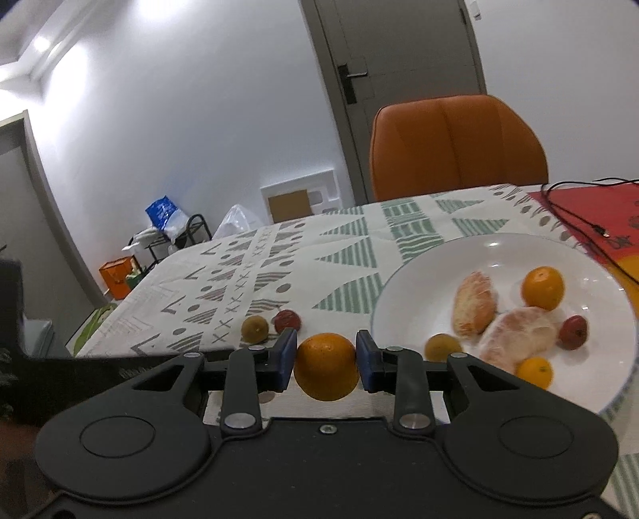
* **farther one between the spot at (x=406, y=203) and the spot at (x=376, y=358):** The spot at (x=406, y=203).
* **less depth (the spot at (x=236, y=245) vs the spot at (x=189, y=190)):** The spot at (x=236, y=245).
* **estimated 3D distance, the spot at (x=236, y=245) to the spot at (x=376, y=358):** 17.7in.
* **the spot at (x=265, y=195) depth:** 68.1in.
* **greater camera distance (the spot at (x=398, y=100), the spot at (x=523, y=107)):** The spot at (x=398, y=100).
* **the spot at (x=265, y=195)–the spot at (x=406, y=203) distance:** 54.7in.
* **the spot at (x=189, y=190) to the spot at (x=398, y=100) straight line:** 56.0in.
